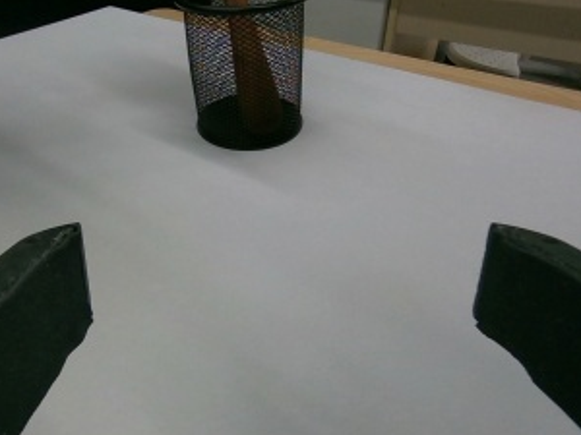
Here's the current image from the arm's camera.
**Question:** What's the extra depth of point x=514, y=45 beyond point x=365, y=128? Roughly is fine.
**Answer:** 0.97 m

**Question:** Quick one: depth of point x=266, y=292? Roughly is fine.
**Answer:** 0.21 m

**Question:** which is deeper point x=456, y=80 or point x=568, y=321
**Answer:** Point x=456, y=80

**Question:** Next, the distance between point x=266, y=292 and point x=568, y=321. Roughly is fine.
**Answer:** 0.14 m

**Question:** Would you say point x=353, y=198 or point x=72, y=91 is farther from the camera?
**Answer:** Point x=72, y=91

